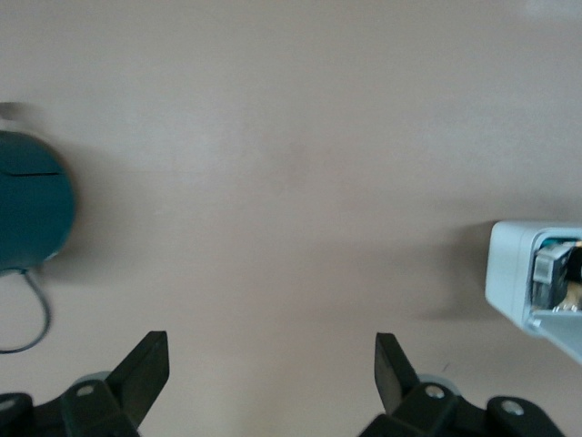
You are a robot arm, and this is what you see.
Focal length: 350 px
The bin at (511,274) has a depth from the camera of 505 millimetres.
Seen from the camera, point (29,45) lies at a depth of 556 millimetres.
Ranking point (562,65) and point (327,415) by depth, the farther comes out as point (327,415).
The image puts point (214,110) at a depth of 563 millimetres.
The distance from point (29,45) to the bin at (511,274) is 818 millimetres.
